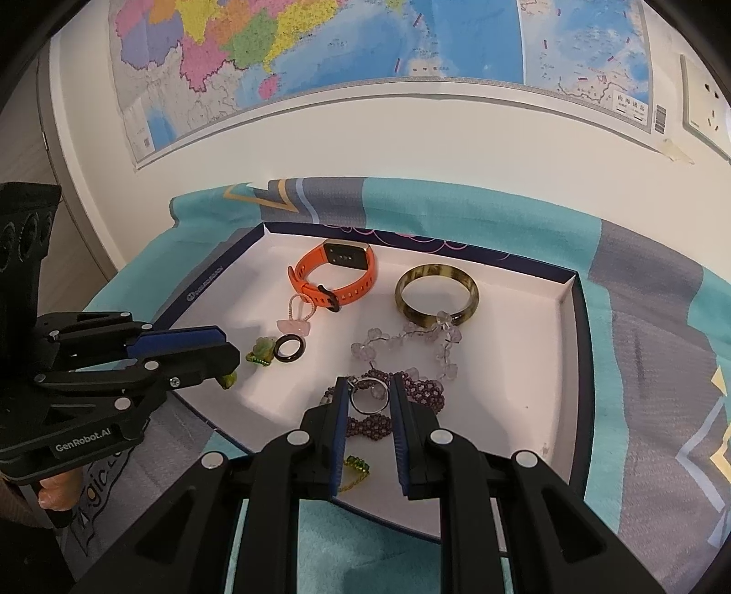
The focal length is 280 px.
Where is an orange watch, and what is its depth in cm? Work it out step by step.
Pixel: (348, 254)
Endpoints: (305, 294), (372, 249)
Apparent span = sqrt((372 - 305)**2 + (294 - 249)**2) = 81 px
True span ~ 6.3 cm
Depth = focal length * true span / apparent span = 280 * 6.3 / 81 = 21.8 cm
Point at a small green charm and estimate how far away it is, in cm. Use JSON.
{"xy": [262, 353], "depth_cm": 17.8}
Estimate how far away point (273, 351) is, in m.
0.182
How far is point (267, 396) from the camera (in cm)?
16.5
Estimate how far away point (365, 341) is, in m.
0.182
